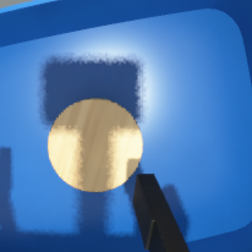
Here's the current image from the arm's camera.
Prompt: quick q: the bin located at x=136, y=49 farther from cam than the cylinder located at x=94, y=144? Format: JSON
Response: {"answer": true}

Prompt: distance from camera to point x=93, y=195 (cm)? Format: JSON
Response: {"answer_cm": 23.9}

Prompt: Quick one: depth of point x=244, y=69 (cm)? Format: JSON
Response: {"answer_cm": 23.8}

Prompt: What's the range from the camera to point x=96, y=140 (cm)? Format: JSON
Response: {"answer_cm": 19.4}

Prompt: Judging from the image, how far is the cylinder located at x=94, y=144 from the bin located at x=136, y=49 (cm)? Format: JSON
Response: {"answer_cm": 7.7}

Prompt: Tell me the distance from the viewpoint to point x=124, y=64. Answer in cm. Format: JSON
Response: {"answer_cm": 23.2}

